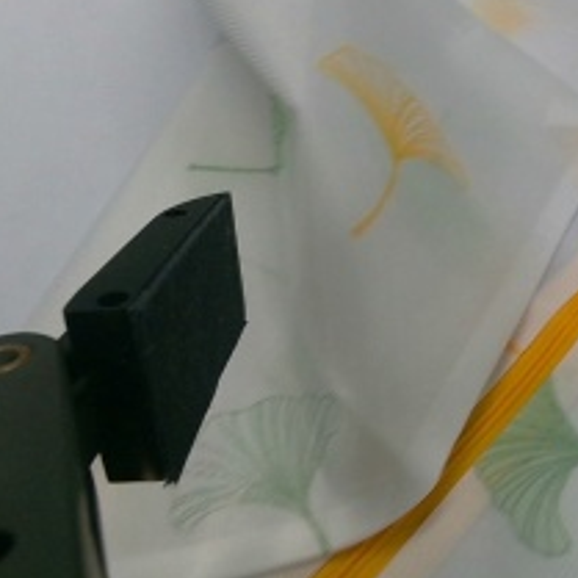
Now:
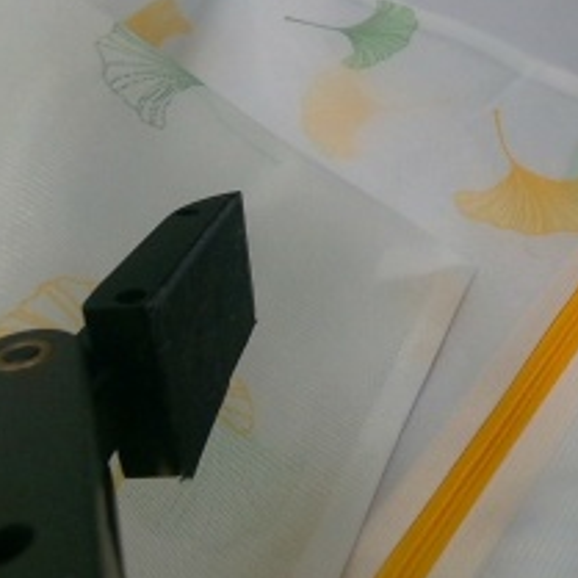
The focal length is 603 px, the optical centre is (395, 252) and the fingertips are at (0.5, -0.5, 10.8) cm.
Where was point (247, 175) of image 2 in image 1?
[446, 35]
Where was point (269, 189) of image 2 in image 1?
[457, 51]
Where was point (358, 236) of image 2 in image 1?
[525, 97]
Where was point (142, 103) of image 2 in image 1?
out of view
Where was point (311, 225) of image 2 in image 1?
[488, 82]
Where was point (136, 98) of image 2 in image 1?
out of view
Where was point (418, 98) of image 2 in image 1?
[566, 12]
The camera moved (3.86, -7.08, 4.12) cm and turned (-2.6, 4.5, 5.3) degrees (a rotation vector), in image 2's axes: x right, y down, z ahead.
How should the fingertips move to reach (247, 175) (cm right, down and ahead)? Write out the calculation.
Match in image 1: (446, 35)
Lens distortion: small
Corrected for the turn = (446, 35) rotated by (2.6, -4.5, -5.3) degrees = (377, 2)
Disparity in y = 2 - 175 = -173 px
Pixels from centre = 2 - 252 = -250 px
Depth = (focal length * move down - pixels from centre * move ahead) / disparity = (603 * (-7.08) - (-250) * 4.12) / (-173) = (-4269.24 - (-1030)) / (-173) = -3239.24 / (-173) = 18.7 cm
Right of the camera = (x - centre x) * depth / focal length = (247 - 395) * 18.7 / 603 = -4.6 cm
Down from the camera = (y - centre y) * depth / focal length = (175 - 252) * 18.7 / 603 = -2.4 cm
Offset = (right, down, depth) - fingertips = (-4.6, -2.4, 18.7) - (0.5, -0.5, 10.8) = (-5.1, -1.9, 7.9) cm
Between the fingers? no
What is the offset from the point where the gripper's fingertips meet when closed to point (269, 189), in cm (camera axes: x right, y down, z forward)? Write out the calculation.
Match in image 1: (457, 51)
Lens distortion: small
Corrected for the turn = (457, 51) rotated by (2.6, -4.5, -5.3) degrees = (390, 18)
Disparity in y = 18 - 189 = -171 px
Pixels from centre = 18 - 252 = -234 px
Depth = (focal length * move down - pixels from centre * move ahead) / disparity = (603 * (-7.08) - (-234) * 4.12) / (-171) = (-4269.24 - (-964.08)) / (-171) = -3305.16 / (-171) = 19.3 cm
Right of the camera = (x - centre x) * depth / focal length = (269 - 395) * 19.3 / 603 = -4.0 cm
Down from the camera = (y - centre y) * depth / focal length = (189 - 252) * 19.3 / 603 = -2.0 cm
Offset = (right, down, depth) - fingertips = (-4.0, -2.0, 19.3) - (0.5, -0.5, 10.8) = (-4.5, -1.5, 8.5) cm
Between the fingers? no
